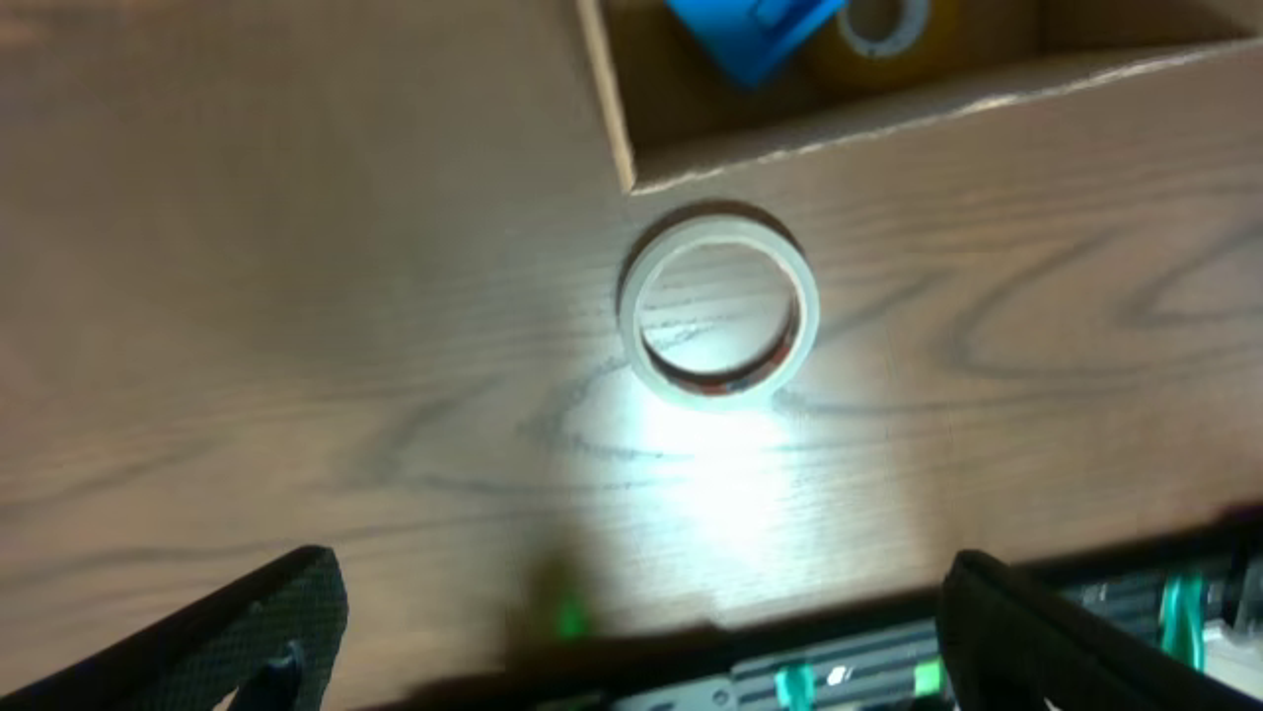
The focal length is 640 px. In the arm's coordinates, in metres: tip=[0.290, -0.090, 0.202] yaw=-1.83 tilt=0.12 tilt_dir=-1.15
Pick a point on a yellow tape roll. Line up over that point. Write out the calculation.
Yellow tape roll: pixel (879, 50)
Where the gripper would land: (592, 256)
Gap right in the image: about 0.119 m
Gap up in the image: about 0.087 m
Image right, in the arm's axes = (cos(yaw), sin(yaw)) = (cos(-1.83), sin(-1.83)) = (-0.256, -0.967)
Image up, in the arm's axes = (-sin(yaw), cos(yaw)) = (0.967, -0.256)
Move = gap right * image right + gap up * image up = 0.119 * (-0.256, -0.967) + 0.087 * (0.967, -0.256) = (0.054, -0.137) m
Target = tip + move = (0.290, -0.090) + (0.054, -0.137) = (0.344, -0.227) m
Length of the move = sqrt(0.054^2 + (-0.137)^2) = 0.147 m
Lined up to begin with (within 0.02 m)? 0.147 >= 0.02, so no
